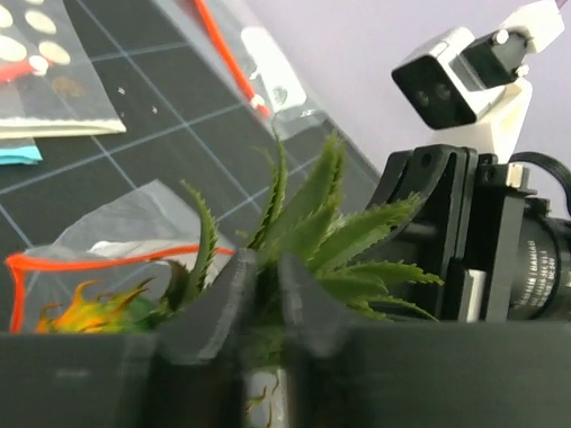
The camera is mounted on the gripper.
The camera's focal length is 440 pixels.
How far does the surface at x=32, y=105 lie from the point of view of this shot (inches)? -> Around 14.7 in.
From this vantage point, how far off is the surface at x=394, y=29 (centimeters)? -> Around 60.4 cm.
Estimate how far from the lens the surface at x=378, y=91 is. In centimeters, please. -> Around 64.9 cm.
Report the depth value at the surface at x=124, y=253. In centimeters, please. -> Around 34.7 cm.
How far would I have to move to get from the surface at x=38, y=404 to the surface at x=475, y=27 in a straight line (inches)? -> Around 24.8 in.
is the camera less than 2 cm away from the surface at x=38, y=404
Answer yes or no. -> No.
